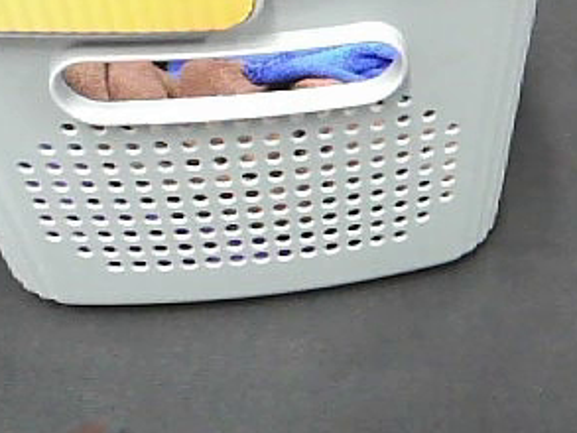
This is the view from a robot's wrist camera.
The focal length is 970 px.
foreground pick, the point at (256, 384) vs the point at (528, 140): point at (256, 384)
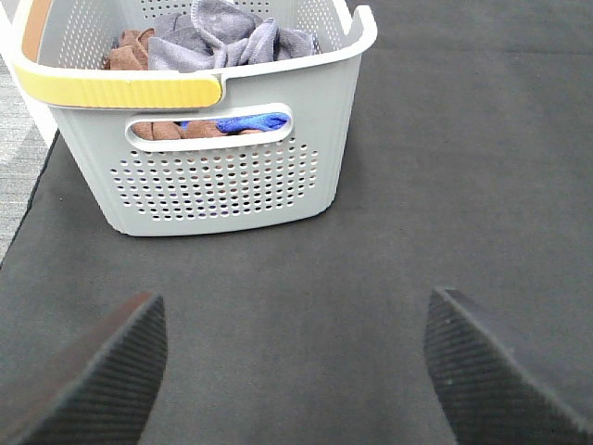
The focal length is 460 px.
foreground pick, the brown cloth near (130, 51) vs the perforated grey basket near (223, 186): perforated grey basket
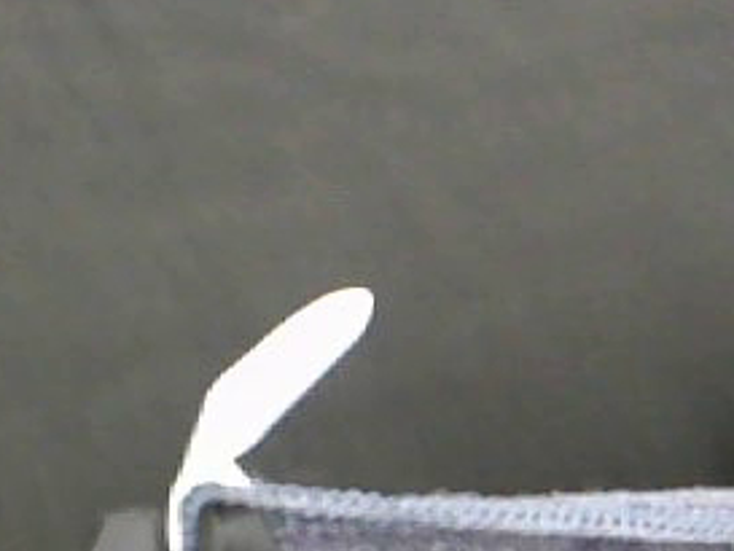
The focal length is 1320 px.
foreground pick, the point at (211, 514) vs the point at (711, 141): point at (211, 514)
